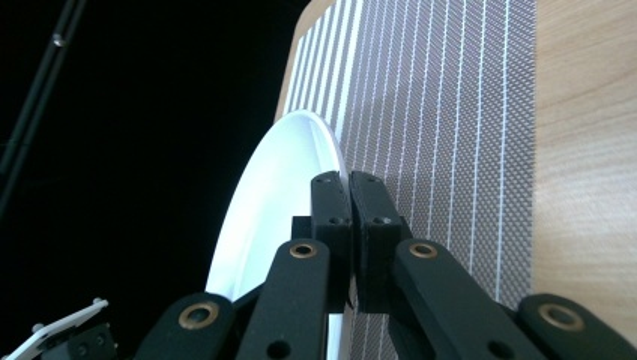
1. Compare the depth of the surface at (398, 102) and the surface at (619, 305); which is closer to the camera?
surface at (619, 305)
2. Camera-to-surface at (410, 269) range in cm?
6
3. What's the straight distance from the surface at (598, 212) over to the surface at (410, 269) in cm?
9
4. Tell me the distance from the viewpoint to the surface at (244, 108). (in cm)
107
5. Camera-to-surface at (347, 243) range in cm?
8
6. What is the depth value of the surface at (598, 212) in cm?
11
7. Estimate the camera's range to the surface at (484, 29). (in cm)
17
